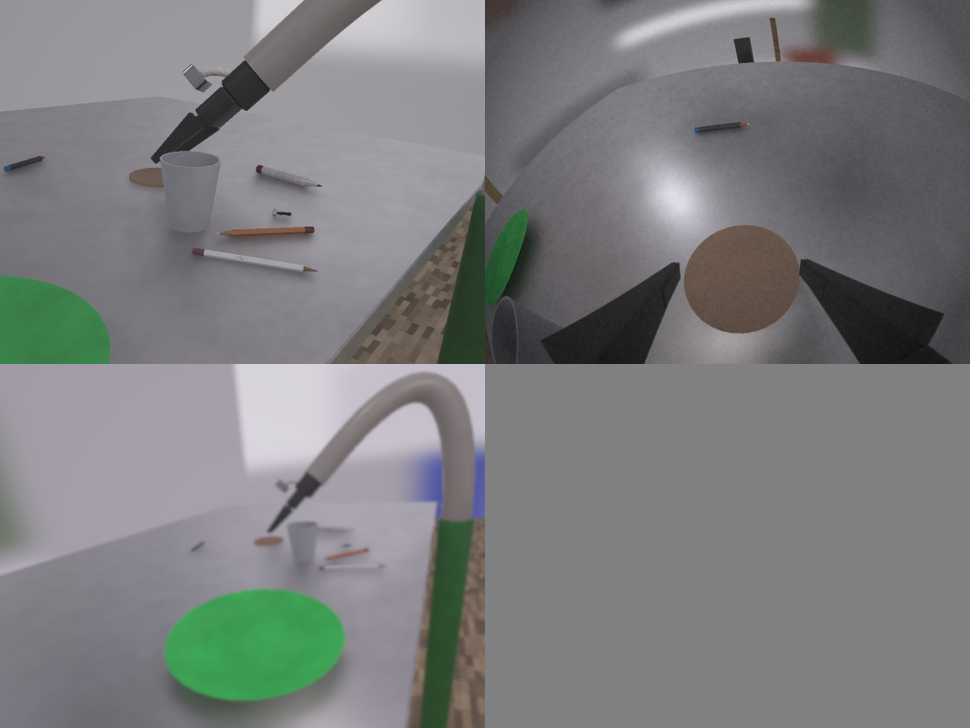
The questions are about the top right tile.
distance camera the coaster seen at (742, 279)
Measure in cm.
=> It's 14.7 centimetres away.
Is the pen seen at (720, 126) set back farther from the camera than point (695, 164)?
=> yep
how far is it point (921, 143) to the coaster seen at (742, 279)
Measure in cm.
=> 34.6 centimetres or so.
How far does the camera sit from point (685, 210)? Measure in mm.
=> That's 217 millimetres.
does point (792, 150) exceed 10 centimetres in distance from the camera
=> yep
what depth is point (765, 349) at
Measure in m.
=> The camera is 0.105 metres from point (765, 349).
